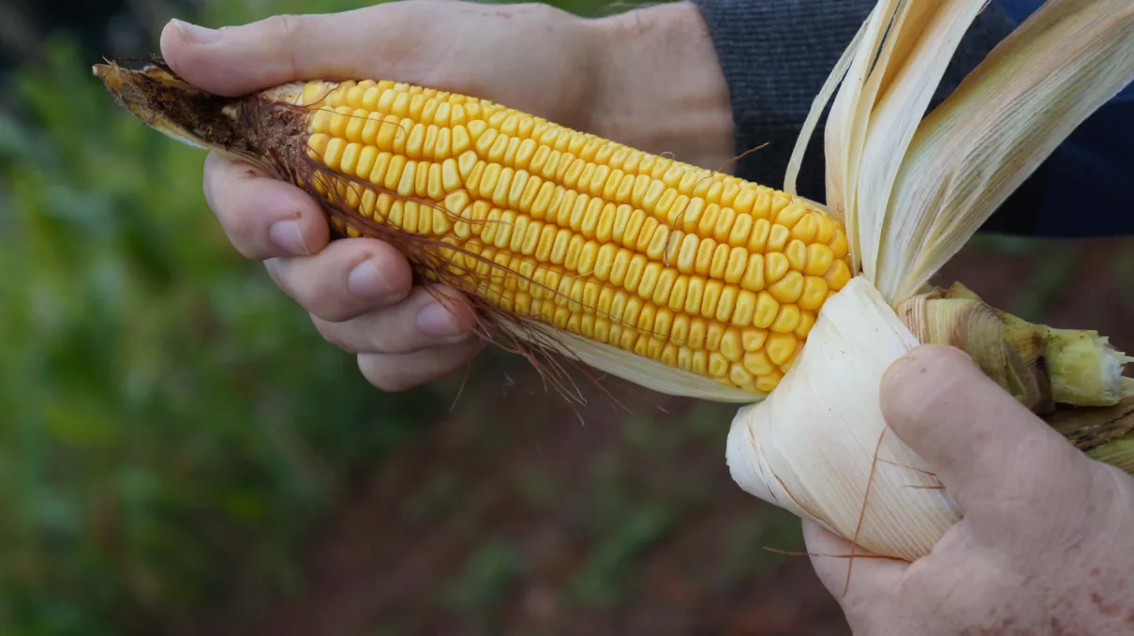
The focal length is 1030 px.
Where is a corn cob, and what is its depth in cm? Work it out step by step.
Position in the image: (544, 216)
Endpoints: (102, 68), (816, 312)
Apparent span = sqrt((816 - 102)^2 + (312 - 68)^2) = 755 px
Real span: about 22.0 cm
Distance from the camera = focal length * real span / apparent span = 1030 * 22.0 / 755 = 30.0 cm
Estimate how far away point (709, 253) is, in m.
0.29
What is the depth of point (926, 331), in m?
0.27
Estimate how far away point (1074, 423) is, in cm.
26.6
